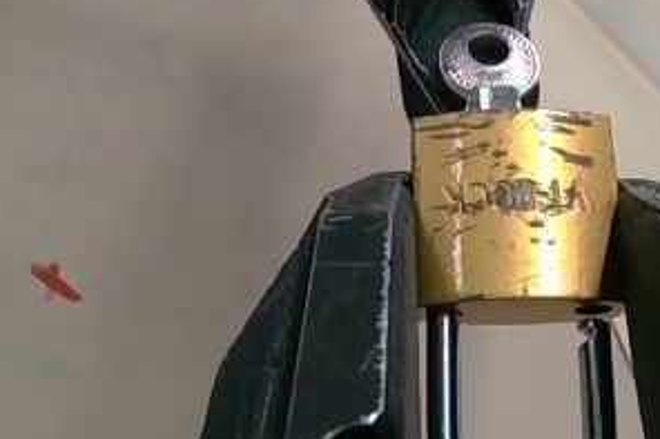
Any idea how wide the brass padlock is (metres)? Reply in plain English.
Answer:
That'd be about 0.022 m.
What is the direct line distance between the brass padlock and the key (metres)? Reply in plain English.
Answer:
Approximately 0.029 m.
